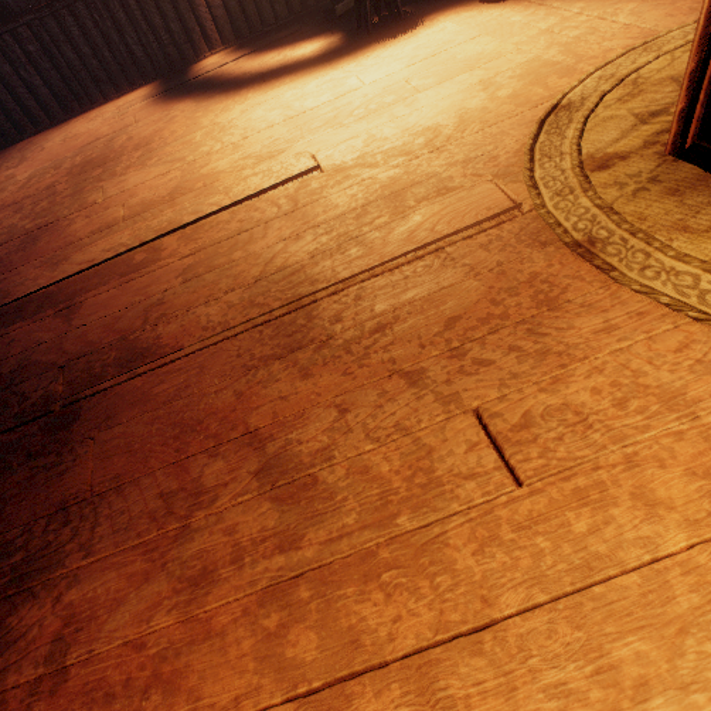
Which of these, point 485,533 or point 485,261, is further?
point 485,261

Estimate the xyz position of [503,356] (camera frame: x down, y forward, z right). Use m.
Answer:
(0.01, 1.35, 0.43)

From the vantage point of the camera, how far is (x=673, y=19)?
8.37 ft

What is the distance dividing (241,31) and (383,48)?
232 cm

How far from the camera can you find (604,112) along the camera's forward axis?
2.08 m

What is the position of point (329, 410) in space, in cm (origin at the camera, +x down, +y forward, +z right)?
(17, 137, -8)

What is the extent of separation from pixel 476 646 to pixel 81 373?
1749mm

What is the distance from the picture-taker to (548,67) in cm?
257

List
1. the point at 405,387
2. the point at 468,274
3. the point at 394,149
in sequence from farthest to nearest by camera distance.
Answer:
the point at 394,149
the point at 468,274
the point at 405,387

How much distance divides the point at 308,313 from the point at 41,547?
114 cm

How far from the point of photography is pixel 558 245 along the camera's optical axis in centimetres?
161

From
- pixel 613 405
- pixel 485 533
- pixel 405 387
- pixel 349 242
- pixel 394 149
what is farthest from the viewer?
pixel 394 149

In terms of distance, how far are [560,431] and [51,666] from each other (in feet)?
4.58

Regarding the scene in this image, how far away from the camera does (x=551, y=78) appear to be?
247 centimetres

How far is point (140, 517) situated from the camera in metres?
1.27

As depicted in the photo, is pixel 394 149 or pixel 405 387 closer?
pixel 405 387

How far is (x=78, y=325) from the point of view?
6.86ft

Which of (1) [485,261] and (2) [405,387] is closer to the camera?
(2) [405,387]

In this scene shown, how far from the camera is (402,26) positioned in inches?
150

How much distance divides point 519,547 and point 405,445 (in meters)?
0.37

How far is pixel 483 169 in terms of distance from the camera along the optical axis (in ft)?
6.77

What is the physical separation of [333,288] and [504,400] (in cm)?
82

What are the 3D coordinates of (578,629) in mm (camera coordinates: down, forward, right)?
(529, 853, 427)
